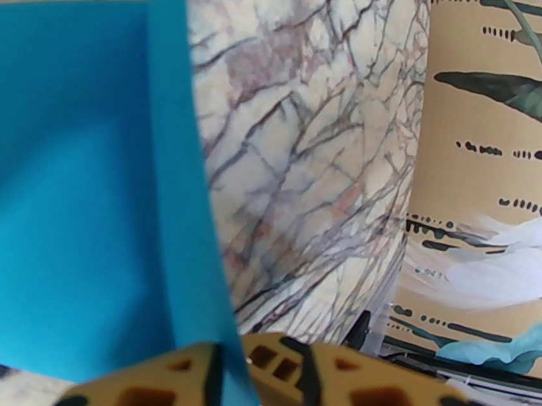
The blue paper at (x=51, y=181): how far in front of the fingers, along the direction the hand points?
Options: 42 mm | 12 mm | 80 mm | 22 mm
42 mm

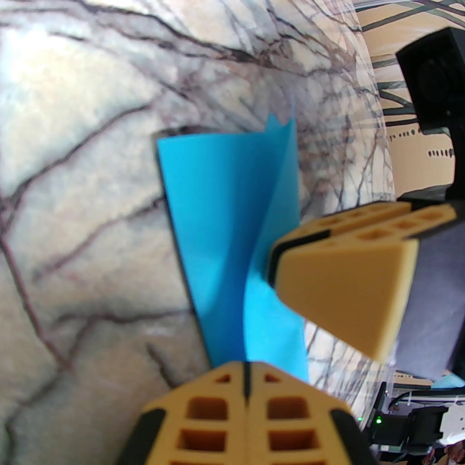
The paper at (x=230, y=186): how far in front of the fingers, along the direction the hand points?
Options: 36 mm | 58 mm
36 mm

